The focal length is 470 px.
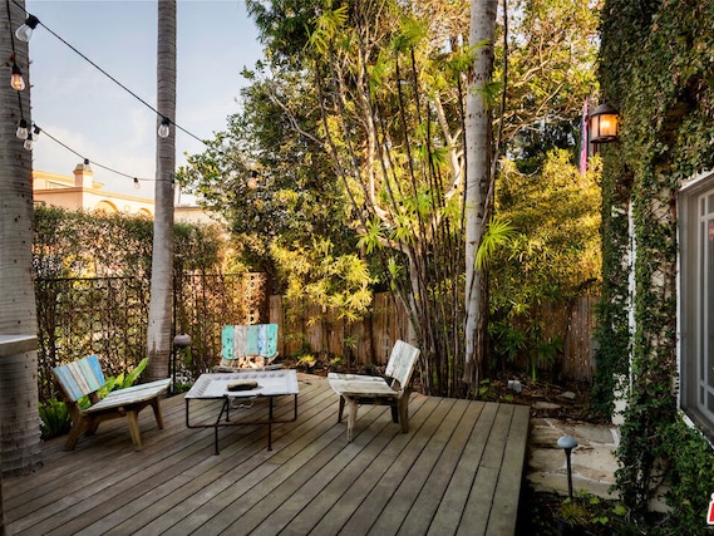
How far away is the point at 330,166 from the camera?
725 cm

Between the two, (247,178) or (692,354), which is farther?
(247,178)

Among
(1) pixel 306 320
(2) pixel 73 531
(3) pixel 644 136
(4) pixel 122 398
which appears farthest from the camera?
(1) pixel 306 320

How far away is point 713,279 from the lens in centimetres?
236

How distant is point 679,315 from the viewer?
2.61 meters

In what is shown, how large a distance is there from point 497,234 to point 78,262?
421 cm

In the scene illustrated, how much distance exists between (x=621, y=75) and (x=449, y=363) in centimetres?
293

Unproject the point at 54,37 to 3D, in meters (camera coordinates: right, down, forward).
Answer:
(-2.34, -1.79, 3.72)

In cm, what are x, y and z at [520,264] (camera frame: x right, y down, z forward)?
(214, -5, 617)

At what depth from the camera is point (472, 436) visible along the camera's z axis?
12.0 feet

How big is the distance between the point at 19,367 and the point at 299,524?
6.64 feet

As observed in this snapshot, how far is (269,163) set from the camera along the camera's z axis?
7.71 metres

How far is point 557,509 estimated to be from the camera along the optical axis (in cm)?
296

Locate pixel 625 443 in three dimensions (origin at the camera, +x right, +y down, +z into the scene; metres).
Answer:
(1.66, 1.09, 2.89)

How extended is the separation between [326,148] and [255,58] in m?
2.13

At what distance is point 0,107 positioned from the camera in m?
2.96

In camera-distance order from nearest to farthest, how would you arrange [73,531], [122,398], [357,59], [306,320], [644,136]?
[73,531] < [644,136] < [122,398] < [357,59] < [306,320]

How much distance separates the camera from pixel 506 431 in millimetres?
3762

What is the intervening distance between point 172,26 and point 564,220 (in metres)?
5.10

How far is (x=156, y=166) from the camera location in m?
4.90

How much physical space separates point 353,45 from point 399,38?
1568 mm

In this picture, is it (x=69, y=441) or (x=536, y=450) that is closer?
(x=69, y=441)

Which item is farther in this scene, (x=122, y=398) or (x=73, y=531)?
(x=122, y=398)
